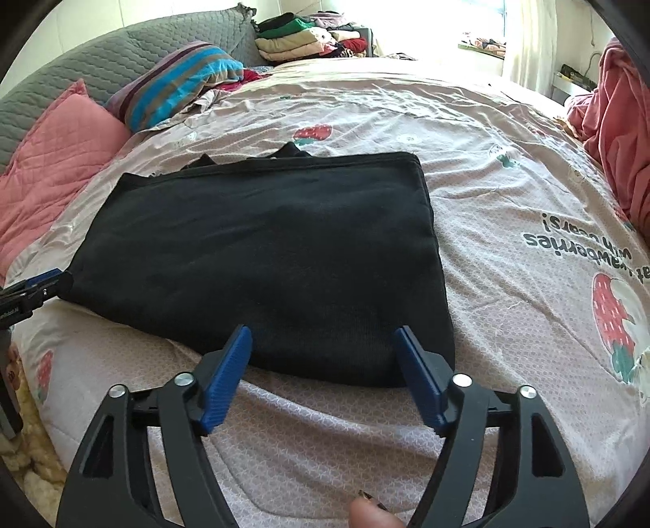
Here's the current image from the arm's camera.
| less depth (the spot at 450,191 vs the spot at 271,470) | The spot at 271,470 |
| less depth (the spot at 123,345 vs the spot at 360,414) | The spot at 360,414 |
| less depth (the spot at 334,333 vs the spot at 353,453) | The spot at 353,453 |
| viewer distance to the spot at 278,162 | 0.258 m |
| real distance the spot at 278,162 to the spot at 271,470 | 0.276 m |
